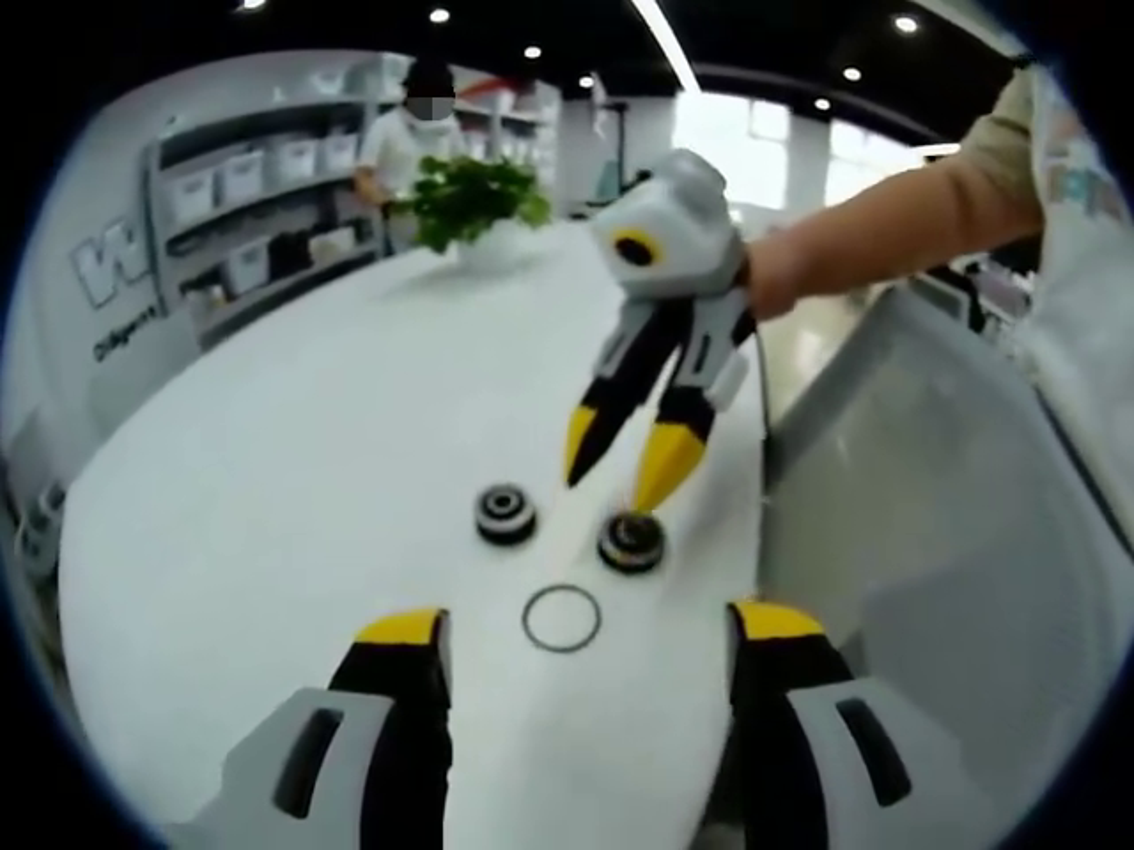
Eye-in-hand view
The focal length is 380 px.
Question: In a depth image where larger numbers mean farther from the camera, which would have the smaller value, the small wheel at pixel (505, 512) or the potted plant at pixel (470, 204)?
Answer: the small wheel

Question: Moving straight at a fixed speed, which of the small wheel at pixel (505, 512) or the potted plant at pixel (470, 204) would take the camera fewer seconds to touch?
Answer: the small wheel

